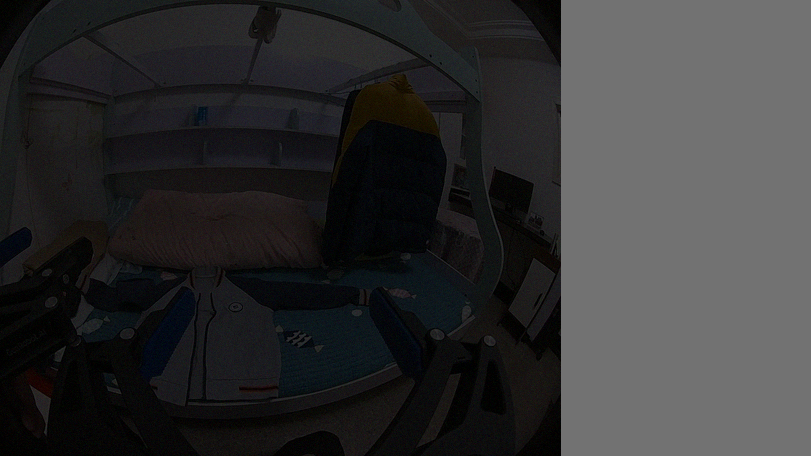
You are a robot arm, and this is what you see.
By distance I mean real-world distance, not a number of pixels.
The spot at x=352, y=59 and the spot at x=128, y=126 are 165.6 centimeters apart.
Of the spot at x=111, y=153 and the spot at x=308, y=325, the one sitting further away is the spot at x=111, y=153.
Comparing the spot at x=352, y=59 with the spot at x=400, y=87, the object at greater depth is the spot at x=352, y=59.
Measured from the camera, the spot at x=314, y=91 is 124.4 centimeters away.
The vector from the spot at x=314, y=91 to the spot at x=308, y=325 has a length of 138.7 centimeters.
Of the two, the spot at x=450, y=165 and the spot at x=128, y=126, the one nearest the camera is the spot at x=128, y=126.
